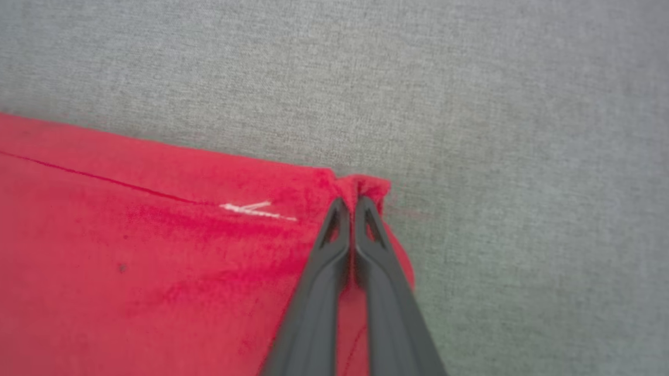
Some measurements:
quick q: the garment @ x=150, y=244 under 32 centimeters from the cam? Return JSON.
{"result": true}
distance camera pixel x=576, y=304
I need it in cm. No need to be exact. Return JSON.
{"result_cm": 12}
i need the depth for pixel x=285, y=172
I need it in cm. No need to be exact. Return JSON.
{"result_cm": 13}
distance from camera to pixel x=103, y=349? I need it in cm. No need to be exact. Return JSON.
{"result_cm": 12}
